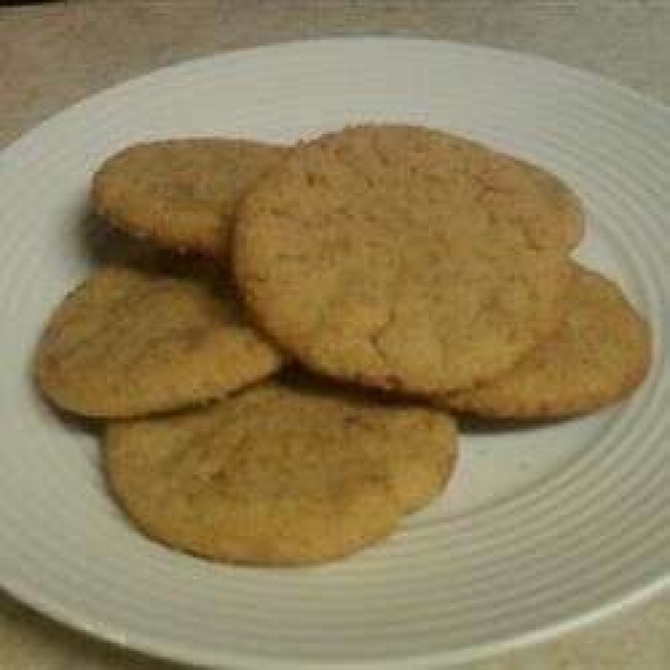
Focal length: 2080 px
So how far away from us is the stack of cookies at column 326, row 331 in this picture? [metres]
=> Approximately 0.444 m.
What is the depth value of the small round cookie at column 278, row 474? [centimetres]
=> 43.6 cm or so.
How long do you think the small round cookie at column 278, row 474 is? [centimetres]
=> About 7.2 cm.
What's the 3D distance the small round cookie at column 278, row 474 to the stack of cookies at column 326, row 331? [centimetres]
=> Just about 3.3 cm.
